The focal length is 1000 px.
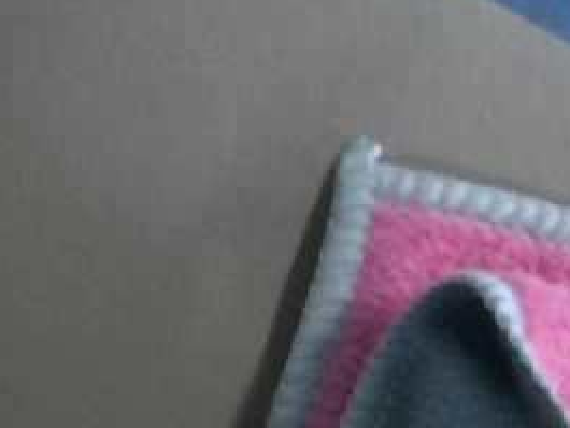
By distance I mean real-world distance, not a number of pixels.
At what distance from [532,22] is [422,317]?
0.171ft

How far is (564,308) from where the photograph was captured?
16.3 centimetres

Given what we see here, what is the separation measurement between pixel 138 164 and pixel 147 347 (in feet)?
0.09

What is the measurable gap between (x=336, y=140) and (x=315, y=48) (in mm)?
15

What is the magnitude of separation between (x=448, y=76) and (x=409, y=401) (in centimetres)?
5.2

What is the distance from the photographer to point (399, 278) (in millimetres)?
158

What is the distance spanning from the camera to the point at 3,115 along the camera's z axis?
0.14m

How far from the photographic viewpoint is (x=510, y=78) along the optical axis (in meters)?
0.17

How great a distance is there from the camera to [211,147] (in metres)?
0.15

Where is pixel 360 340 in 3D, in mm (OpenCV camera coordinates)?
(12, 20, 158)

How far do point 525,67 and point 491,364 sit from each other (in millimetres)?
49

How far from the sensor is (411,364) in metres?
0.16

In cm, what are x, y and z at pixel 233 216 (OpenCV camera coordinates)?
(-0.8, 0.0, 15.3)

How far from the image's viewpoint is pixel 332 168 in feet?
0.52

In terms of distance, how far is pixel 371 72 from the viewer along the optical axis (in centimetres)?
15.8

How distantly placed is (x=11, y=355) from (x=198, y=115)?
45 mm

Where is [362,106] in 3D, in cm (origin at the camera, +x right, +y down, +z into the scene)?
(1.2, -1.7, 15.8)

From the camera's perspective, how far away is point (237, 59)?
0.15 m
